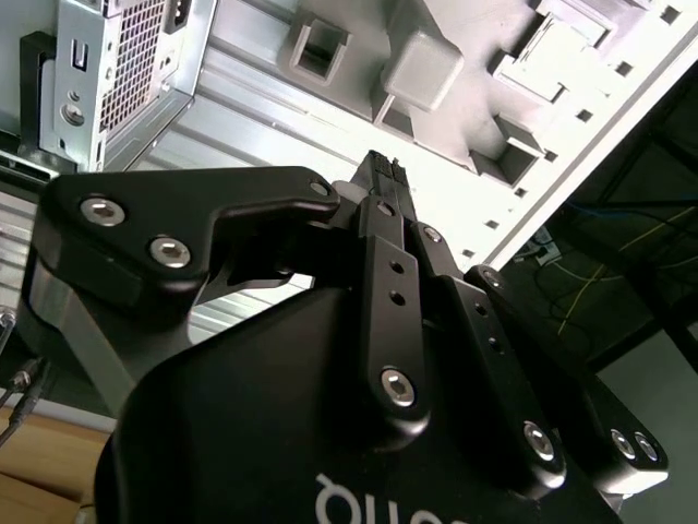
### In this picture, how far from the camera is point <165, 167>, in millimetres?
Close to 388 millimetres.

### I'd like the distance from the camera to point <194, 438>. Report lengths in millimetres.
Looks like 56 millimetres.

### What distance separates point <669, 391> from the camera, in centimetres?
The depth is 152.4 centimetres.

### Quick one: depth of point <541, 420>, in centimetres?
The camera is 8.0 centimetres from point <541, 420>.

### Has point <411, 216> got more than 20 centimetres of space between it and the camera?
no

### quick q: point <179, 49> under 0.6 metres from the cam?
yes

